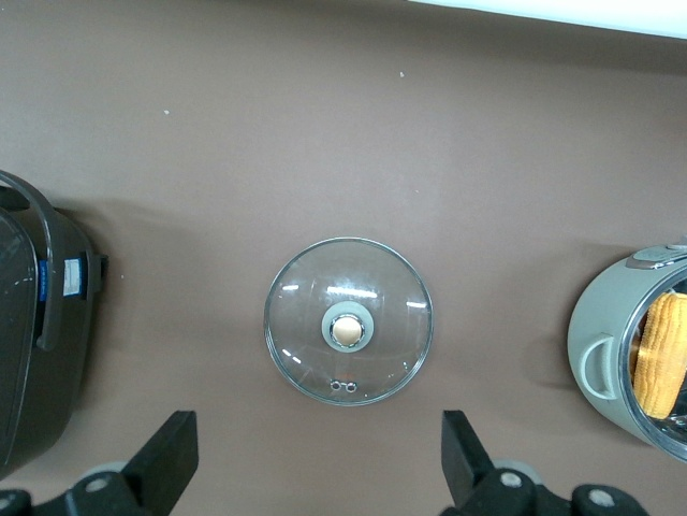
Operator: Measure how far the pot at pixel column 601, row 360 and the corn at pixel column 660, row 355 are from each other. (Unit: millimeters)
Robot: Close to 85 millimetres.
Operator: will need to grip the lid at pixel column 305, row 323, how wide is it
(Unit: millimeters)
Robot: The lid at pixel column 305, row 323: about 239 millimetres.
